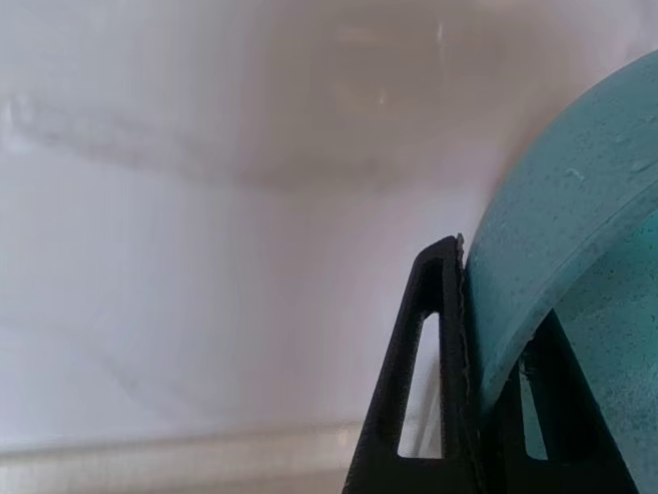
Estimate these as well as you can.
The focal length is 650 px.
[request] In terms of distance to the camera, which is greater: the spot at pixel (216, 55) or the spot at pixel (200, 489)?
[reply] the spot at pixel (200, 489)
[request] Find which of the spot at pixel (42, 423) and the spot at pixel (51, 247) lies farther from the camera.
[reply] the spot at pixel (42, 423)
[request] Compute the depth of the spot at pixel (351, 242) in camera coordinates. Use cm.
[reply] approximately 42.8 cm
[request] Depth to the spot at pixel (539, 8), please. Use cm.
[reply] approximately 37.3 cm
[request] Can you estimate how far the spot at pixel (539, 8) is from the spot at pixel (216, 55)? Use cm.
[reply] approximately 18.4 cm
[request] What's the camera depth reading for the spot at pixel (266, 150)? Use cm.
[reply] approximately 38.6 cm
[request] Checking: how far is the spot at pixel (351, 242) from the spot at pixel (51, 247)? Use cm.
[reply] approximately 17.6 cm
[request] distance the spot at pixel (200, 489) and the spot at pixel (266, 150)
Use cm.
[reply] approximately 26.9 cm
